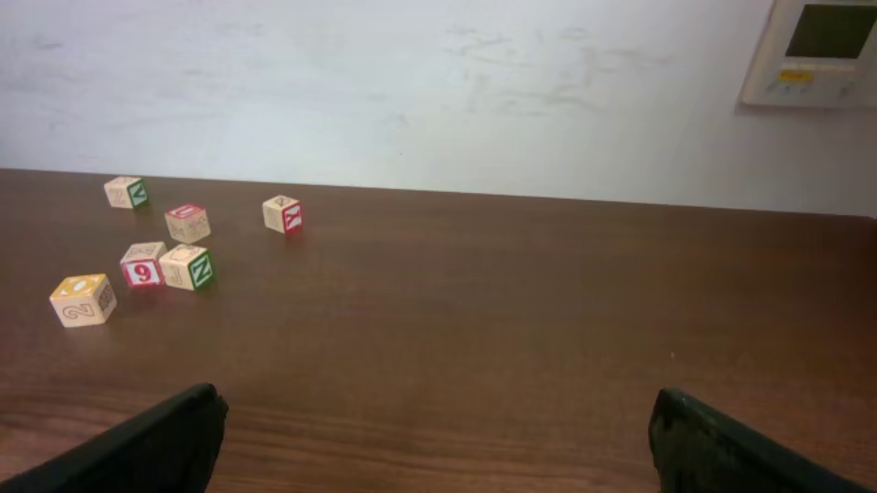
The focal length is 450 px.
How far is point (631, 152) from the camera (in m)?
0.583
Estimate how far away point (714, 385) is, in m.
0.327
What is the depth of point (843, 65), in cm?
50.3
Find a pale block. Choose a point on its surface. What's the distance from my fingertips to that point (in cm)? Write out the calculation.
Where the fingertips would meet: at (433, 408), depth ≈ 9.5 cm
Pale block: at (84, 296), depth ≈ 35.0 cm
Ahead = object depth - fingertip depth = 35.0 - 9.5 = 25.5 cm
Right of the fingertips ≈ -27.8 cm
Down from the fingertips ≈ 0.6 cm
Distance = √(ahead² + right² + down²) = √(25.5² + (-27.8)² + 0.6²) = 37.7 cm
